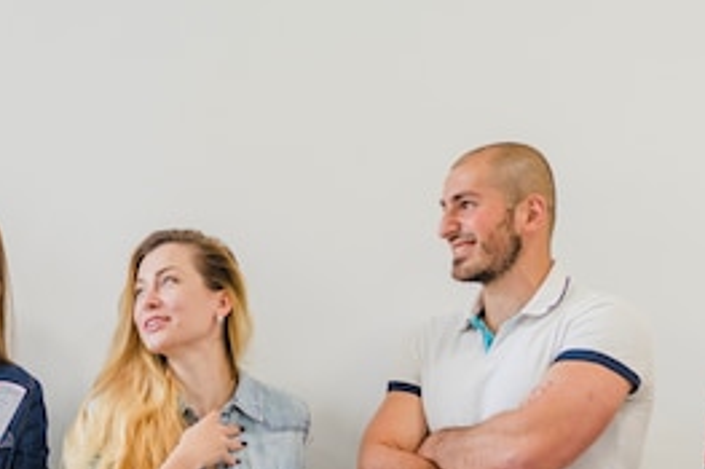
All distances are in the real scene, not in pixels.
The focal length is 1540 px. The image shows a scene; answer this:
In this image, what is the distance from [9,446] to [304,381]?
0.70 m

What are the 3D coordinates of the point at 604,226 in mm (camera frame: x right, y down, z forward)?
(568, -18, 3560)

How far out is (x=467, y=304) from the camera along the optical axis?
350 centimetres

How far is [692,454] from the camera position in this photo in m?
3.51

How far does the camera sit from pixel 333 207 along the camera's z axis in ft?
11.6

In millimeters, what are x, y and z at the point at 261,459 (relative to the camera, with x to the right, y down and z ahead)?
(-187, 460, 3145)

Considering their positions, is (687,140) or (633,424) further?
(687,140)

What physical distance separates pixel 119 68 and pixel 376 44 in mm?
604

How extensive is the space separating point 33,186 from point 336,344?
0.79 meters

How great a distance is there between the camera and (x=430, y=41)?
11.9 ft

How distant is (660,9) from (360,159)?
2.56 ft

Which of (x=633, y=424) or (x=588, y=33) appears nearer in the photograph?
(x=633, y=424)

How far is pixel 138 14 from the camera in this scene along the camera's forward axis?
360 cm

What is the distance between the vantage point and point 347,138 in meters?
3.57

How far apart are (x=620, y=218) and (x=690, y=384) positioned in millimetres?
402

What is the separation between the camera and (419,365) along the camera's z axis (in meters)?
3.24

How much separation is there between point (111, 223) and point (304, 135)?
0.49 metres

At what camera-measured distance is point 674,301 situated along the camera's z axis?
140 inches

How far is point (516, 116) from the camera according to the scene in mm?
3589

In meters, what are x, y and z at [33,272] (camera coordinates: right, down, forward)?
(-0.73, 0.09, 3.48)
